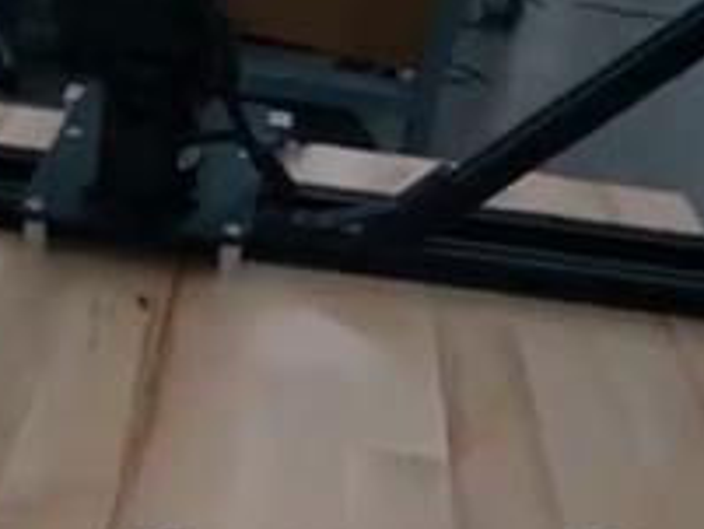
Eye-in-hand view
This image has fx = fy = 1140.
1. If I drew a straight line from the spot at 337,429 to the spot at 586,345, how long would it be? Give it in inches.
6.7 inches
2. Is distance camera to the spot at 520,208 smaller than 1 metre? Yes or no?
Yes
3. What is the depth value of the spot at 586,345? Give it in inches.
24.2 inches
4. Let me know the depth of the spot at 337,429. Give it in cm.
51.2 centimetres
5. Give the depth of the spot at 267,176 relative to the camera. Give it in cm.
67.1 centimetres
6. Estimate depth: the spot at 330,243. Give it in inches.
25.4 inches
